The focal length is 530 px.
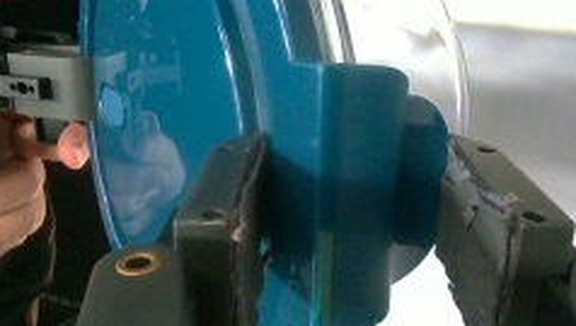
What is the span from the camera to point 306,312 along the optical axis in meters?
0.094

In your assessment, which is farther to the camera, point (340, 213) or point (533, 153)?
point (533, 153)

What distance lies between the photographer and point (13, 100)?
204 millimetres

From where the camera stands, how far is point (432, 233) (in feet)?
0.327

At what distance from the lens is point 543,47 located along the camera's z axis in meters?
0.275

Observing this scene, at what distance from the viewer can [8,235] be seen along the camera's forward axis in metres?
0.274

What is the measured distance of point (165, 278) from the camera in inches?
2.59

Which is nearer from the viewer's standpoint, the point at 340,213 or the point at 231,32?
the point at 340,213

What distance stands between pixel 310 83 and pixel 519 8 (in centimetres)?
23.6

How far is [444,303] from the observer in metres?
0.278

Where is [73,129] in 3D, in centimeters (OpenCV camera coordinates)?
(-10.5, -1.7, 25.8)

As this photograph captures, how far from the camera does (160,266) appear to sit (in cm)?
6.8

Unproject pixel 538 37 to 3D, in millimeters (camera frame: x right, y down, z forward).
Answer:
(135, -68, 278)

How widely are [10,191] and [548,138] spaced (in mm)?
271

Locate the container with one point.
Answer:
[185,44]

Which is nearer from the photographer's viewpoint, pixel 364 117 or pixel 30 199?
pixel 364 117

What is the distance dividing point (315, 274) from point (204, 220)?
29mm
